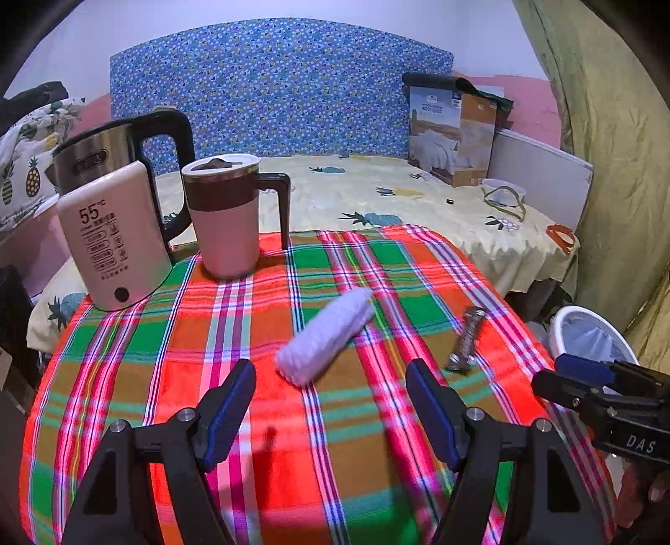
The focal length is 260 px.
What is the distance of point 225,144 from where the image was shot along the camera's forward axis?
1.061 meters

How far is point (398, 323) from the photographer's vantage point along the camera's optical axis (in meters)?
0.249

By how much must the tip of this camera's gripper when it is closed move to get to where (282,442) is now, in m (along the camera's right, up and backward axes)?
(-0.034, -0.067, -0.024)

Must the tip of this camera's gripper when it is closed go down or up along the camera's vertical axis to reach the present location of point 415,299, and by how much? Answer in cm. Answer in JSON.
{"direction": "up", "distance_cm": 2.8}

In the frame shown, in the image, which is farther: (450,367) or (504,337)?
(504,337)

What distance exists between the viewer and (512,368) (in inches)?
7.96

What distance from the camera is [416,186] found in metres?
0.952

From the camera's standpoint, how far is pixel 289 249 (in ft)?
1.133

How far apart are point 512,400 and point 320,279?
24.1 cm

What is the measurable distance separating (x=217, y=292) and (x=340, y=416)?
0.192 metres

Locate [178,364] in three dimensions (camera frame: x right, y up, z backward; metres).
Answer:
(-0.137, -0.063, -0.193)

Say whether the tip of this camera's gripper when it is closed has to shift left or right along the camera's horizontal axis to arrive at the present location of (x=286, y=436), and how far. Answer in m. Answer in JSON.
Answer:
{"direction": "left", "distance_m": 0.032}

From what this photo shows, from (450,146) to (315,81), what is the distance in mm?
749

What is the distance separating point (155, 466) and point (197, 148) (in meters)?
1.358

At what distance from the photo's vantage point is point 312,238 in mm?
371

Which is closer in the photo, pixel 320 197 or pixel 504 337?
pixel 504 337

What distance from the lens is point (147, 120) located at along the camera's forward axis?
188 millimetres

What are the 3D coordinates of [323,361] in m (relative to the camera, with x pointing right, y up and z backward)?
(-0.007, -0.052, -0.193)

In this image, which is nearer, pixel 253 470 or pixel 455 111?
pixel 253 470

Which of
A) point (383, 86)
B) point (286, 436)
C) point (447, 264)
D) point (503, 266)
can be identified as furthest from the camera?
point (383, 86)

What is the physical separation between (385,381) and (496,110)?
145.8cm

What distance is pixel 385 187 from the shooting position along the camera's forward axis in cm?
90.4

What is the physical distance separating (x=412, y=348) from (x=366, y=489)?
0.429ft

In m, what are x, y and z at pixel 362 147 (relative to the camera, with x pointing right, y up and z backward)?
(0.168, 0.821, -1.277)

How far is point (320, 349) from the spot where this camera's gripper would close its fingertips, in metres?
0.055

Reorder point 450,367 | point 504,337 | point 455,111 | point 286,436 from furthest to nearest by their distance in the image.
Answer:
point 455,111 > point 504,337 > point 450,367 > point 286,436

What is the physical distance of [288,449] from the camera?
150mm
